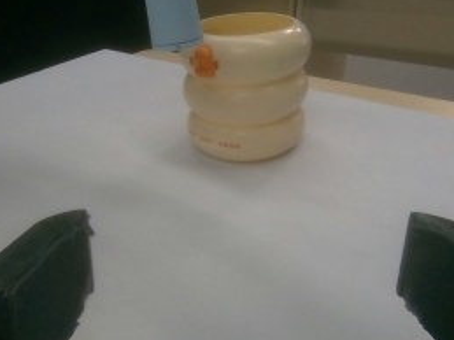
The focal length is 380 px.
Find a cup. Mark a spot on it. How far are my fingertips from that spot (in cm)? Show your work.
Where the fingertips would meet: at (239, 225), depth ≈ 11.2 cm
Cup: at (244, 79), depth ≈ 27.1 cm
Ahead = object depth - fingertip depth = 27.1 - 11.2 = 15.9 cm
Right of the fingertips ≈ 1.6 cm
Down from the fingertips ≈ -9.4 cm
Total distance = √(ahead² + right² + down²) = √(15.9² + 1.6² + (-9.4)²) = 18.5 cm
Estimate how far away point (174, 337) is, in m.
0.192
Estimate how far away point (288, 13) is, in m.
1.555
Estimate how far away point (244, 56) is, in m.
0.261
